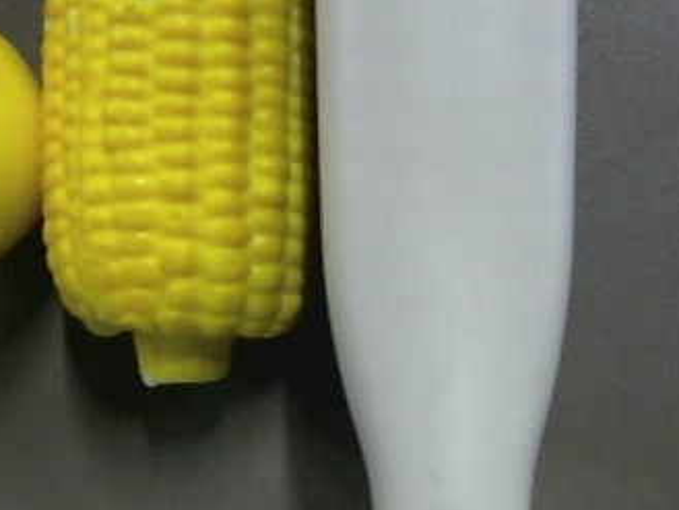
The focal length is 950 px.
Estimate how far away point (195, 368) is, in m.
0.181
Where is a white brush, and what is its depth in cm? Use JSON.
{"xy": [448, 244], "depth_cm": 13.1}
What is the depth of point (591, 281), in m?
0.199
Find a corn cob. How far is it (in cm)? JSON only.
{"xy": [178, 102], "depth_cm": 15.8}
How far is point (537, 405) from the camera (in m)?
0.135
